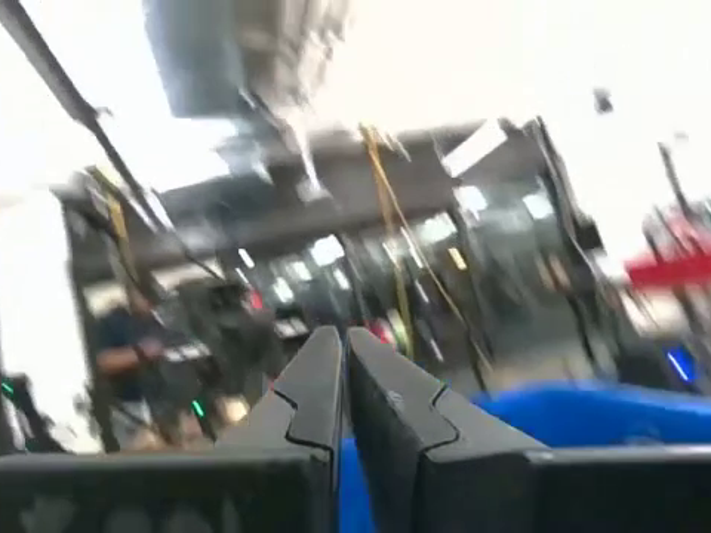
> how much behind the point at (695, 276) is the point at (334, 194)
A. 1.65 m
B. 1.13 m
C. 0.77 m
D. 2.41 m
A
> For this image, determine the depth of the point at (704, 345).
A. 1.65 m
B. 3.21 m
B
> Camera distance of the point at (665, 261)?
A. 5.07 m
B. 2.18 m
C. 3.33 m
C
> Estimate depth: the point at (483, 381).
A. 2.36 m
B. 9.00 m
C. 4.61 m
C
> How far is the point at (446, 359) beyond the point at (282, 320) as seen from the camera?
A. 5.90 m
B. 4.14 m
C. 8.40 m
B
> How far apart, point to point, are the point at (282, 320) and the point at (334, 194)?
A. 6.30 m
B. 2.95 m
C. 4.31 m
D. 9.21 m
C
